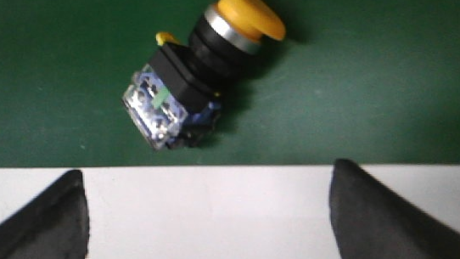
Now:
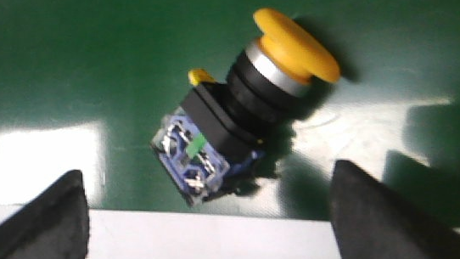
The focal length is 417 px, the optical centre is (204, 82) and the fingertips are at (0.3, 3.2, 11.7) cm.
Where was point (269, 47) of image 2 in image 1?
[224, 10]
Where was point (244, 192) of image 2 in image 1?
[205, 143]
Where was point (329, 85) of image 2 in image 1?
[279, 44]
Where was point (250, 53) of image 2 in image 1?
[208, 16]
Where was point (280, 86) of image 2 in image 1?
[233, 43]
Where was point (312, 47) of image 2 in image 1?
[264, 9]
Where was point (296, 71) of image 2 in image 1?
[248, 31]
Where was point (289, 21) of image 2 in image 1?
out of view
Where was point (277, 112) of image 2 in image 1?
[231, 67]
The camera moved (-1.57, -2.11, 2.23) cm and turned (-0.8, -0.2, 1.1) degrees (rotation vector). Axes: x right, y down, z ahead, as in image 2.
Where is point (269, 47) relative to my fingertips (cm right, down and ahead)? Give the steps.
Match in image 1: (224, 10)
Lens distortion: small
Corrected for the turn = (224, 10) rotated by (0.8, 0.2, -1.1) degrees = (224, 4)
Disparity in x = 224 - 269 = -45 px
Pixels from centre = 224 - 204 = 20 px
Depth = (focal length × move right - pixels from centre × move ahead) / disparity = (417 × (-1.57) - 20 × 2.23) / (-45) = (-654.69 - 44.6) / (-45) = -699.29 / (-45) = 15.5 cm
Right of the camera = (x - centre x) × depth / focal length = (269 - 204) × 15.5 / 417 = 2.4 cm
Down from the camera = (y - centre y) × depth / focal length = (47 - 82) × 15.5 / 417 = -1.3 cm
Offset = (right, down, depth) - fingertips = (2.4, -1.3, 15.5) - (0.3, 3.2, 11.7) = (2.1, -4.5, 3.8) cm
Between the fingers? no
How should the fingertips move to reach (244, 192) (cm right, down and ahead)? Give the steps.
Match in image 1: (205, 143)
Lens distortion: small
Corrected for the turn = (205, 143) rotated by (0.8, 0.2, -1.1) degrees = (208, 137)
Disparity in y = 137 - 192 = -55 px
Pixels from centre = 137 - 82 = 55 px
Depth = (focal length × move down - pixels from centre × move ahead) / disparity = (417 × (-2.11) - 55 × 2.23) / (-55) = (-879.87 - 122.65) / (-55) = -1002.52 / (-55) = 18.2 cm
Right of the camera = (x - centre x) × depth / focal length = (244 - 204) × 18.2 / 417 = 1.7 cm
Down from the camera = (y - centre y) × depth / focal length = (192 - 82) × 18.2 / 417 = 4.8 cm
Offset = (right, down, depth) - fingertips = (1.7, 4.8, 18.2) - (0.3, 3.2, 11.7) = (1.4, 1.6, 6.5) cm
Between the fingers? no
